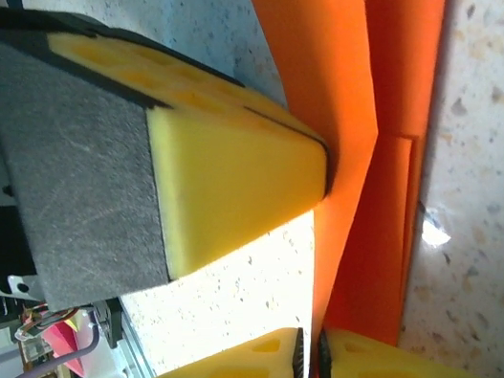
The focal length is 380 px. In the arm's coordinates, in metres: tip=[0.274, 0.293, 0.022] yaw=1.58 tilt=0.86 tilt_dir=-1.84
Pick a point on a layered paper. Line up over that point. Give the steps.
Layered paper: pixel (381, 165)
Spot straight below the gripper: (350, 324)
Error right in the image: about 0.012 m
Error up in the image: about 0.045 m
Image right, in the arm's axes = (cos(yaw), sin(yaw)) = (cos(1.58), sin(1.58)) = (-0.009, 1.000)
Image up, in the arm's axes = (-sin(yaw), cos(yaw)) = (-1.000, -0.009)
Move = error right * image right + error up * image up = 0.012 * (-0.009, 1.000) + 0.045 * (-1.000, -0.009) = (-0.045, 0.012) m
Target = tip + move = (0.274, 0.293) + (-0.045, 0.012) = (0.229, 0.305) m
Distance to move = sqrt((-0.045)^2 + 0.012^2) = 0.047 m
Lined up before the move (within 0.02 m)? 0.047 >= 0.02, so no
